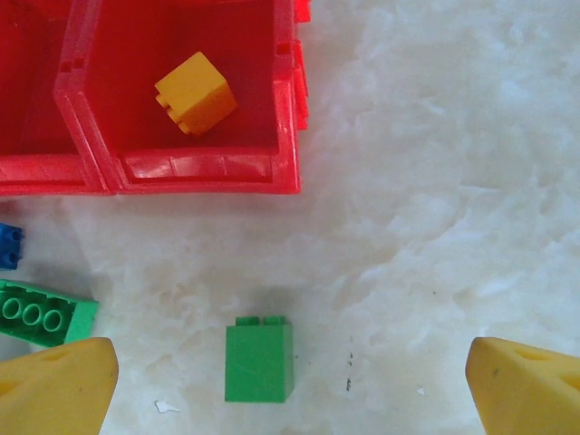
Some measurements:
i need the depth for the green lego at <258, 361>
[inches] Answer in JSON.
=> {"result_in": 7.3}
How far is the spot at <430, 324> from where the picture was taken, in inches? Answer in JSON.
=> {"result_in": 8.1}
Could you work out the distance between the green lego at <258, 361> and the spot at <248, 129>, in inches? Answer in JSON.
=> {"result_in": 6.1}
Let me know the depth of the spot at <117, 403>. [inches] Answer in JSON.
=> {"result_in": 8.8}
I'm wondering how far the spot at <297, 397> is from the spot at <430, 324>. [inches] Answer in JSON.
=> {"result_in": 3.5}
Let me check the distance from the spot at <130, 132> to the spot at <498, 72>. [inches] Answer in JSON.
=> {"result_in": 9.7}
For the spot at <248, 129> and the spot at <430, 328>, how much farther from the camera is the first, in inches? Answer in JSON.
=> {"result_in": 1.8}
